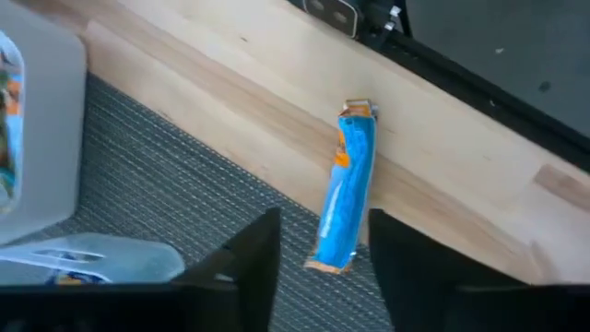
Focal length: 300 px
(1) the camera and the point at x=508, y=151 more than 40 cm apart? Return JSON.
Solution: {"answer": false}
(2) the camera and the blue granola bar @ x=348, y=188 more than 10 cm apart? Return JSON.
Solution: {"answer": true}
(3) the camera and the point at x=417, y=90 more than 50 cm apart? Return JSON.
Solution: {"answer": false}
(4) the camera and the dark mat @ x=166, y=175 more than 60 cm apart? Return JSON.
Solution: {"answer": false}
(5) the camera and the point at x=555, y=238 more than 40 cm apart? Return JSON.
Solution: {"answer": false}
